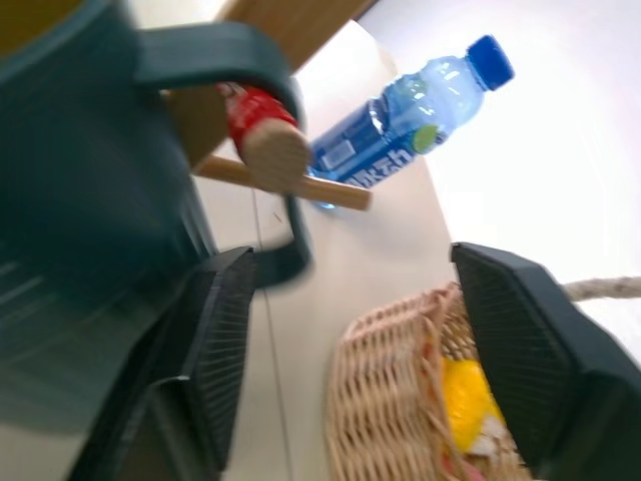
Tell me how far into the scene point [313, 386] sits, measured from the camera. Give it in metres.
Somewhere near 0.280 m.
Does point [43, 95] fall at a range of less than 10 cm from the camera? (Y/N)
Y
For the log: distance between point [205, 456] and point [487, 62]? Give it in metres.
That's roughly 0.307 m.
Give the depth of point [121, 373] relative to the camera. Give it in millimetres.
It's 59 mm away.
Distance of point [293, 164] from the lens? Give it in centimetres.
Estimated at 8.0 cm.
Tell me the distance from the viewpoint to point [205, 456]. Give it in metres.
Roughly 0.068 m from the viewpoint.
